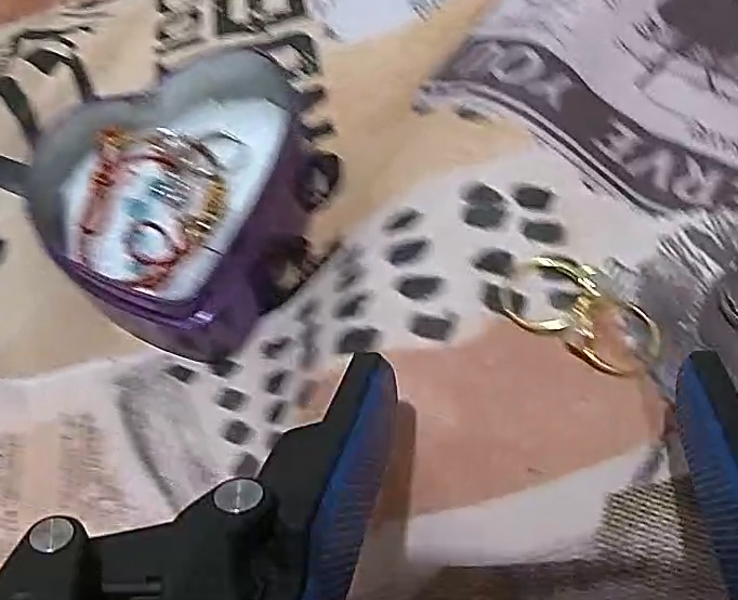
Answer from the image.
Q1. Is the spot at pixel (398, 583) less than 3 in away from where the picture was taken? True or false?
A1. False.

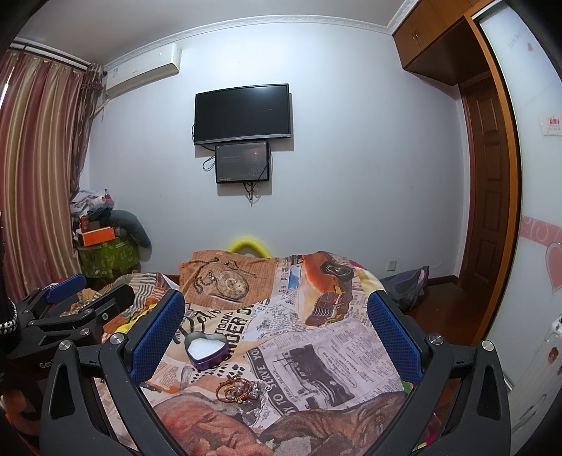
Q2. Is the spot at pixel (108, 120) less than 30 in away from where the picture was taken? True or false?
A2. False.

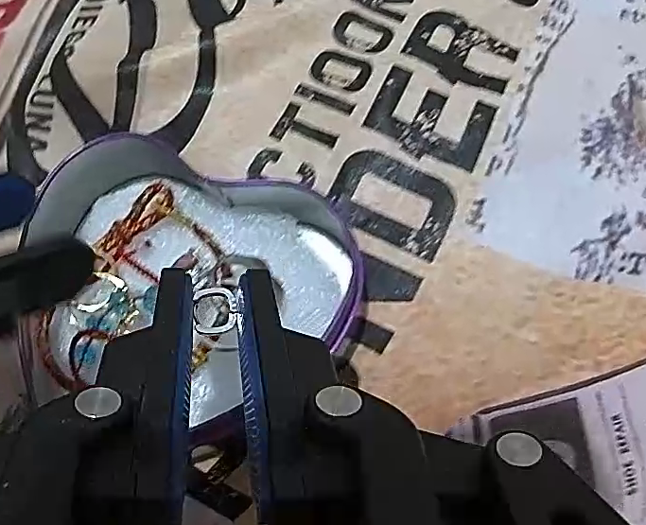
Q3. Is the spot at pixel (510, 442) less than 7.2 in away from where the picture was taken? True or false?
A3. True.

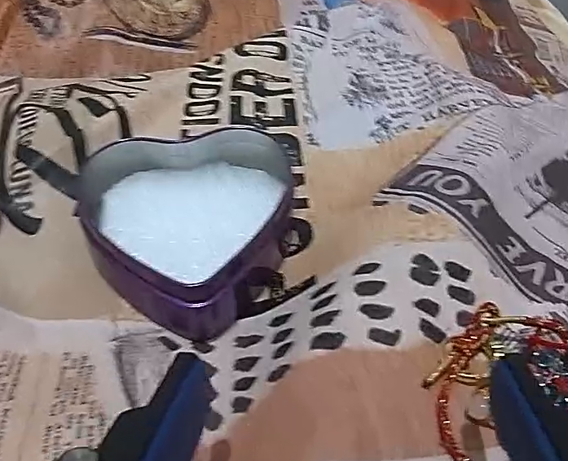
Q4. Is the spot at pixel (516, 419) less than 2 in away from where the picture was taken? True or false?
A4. False.

